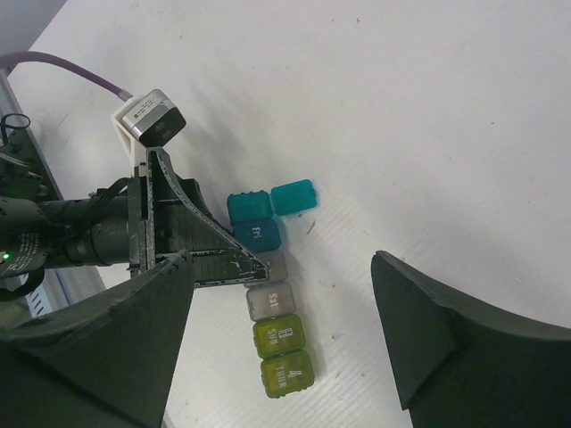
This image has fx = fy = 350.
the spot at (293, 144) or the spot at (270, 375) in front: the spot at (270, 375)
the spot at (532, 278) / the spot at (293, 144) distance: 23.1 cm
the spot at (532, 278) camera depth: 24.7 cm
